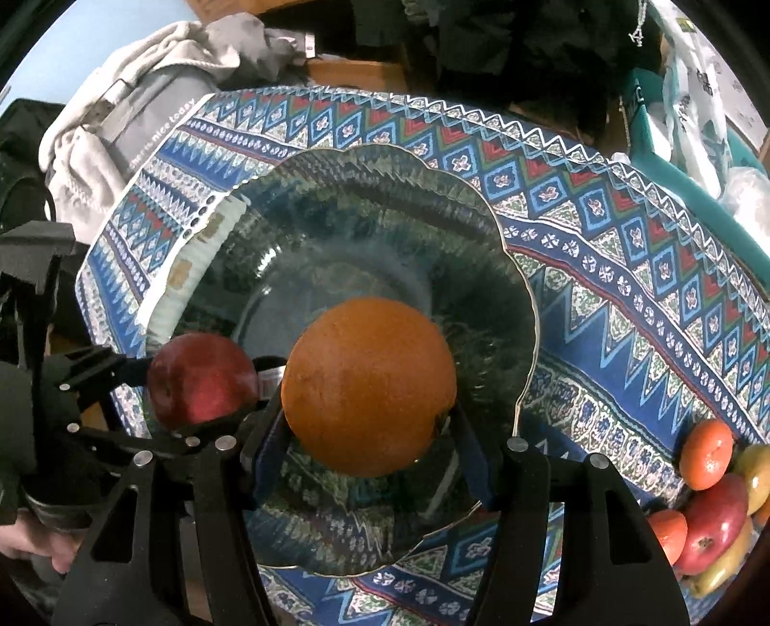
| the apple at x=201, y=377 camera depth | 5.4 inches |
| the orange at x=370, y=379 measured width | 2.1 inches |
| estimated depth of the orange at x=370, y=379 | 3.4 inches |
